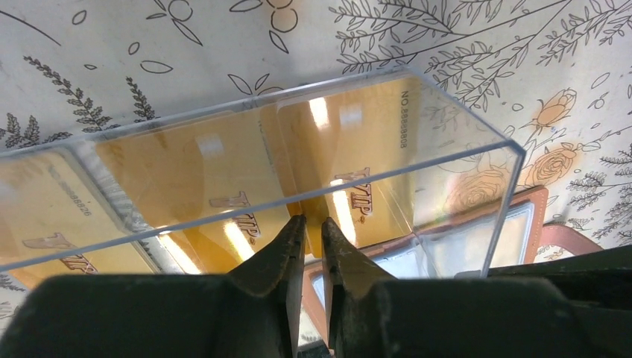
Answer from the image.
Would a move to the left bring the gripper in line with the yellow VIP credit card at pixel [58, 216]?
yes
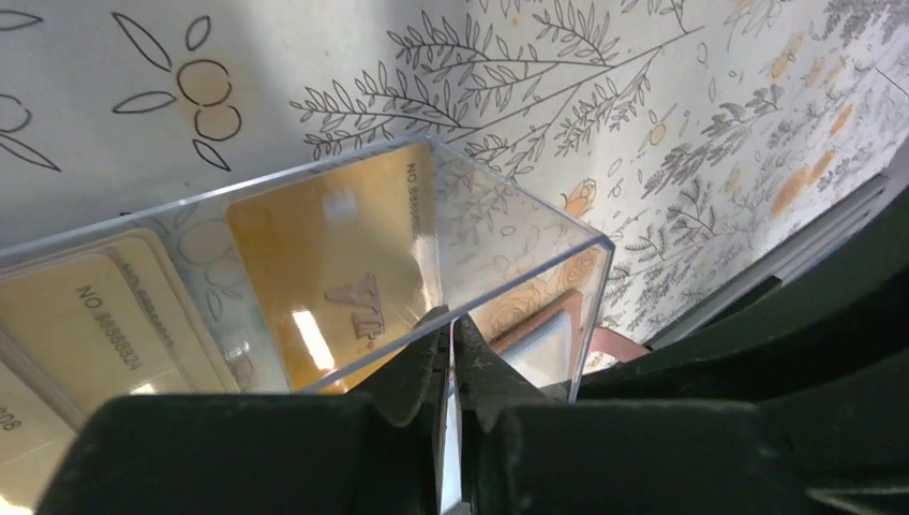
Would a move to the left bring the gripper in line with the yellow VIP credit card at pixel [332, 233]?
yes
